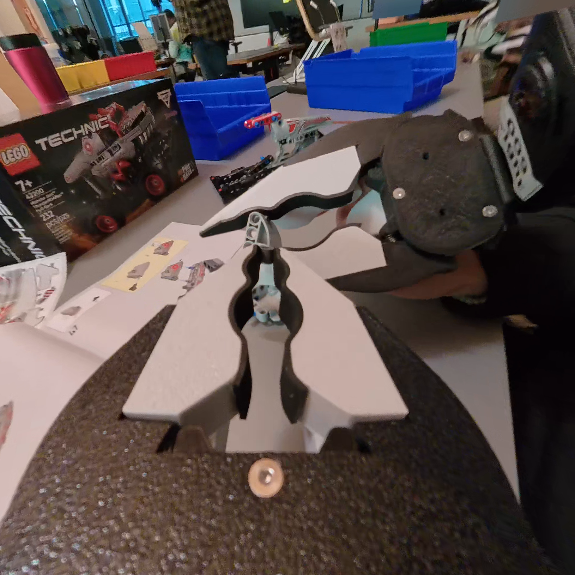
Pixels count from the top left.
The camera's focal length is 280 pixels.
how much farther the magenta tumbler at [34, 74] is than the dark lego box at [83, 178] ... 12 cm.
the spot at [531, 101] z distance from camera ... 9 cm.
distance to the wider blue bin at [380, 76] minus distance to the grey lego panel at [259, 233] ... 45 cm.
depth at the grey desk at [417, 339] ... 21 cm.
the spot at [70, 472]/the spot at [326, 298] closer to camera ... The spot at [70, 472].
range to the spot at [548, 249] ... 18 cm.
